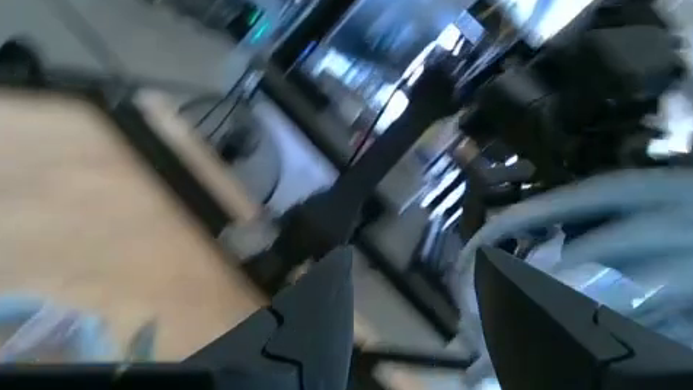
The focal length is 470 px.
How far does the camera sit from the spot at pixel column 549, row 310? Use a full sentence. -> The depth of the spot at pixel column 549, row 310 is 7.2 cm.
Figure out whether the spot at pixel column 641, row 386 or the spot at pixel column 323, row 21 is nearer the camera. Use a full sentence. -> Of the spot at pixel column 323, row 21 and the spot at pixel column 641, row 386, nearest the camera position is the spot at pixel column 641, row 386.
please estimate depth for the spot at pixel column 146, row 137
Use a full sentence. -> In this image, the depth of the spot at pixel column 146, row 137 is roughly 72.4 cm.
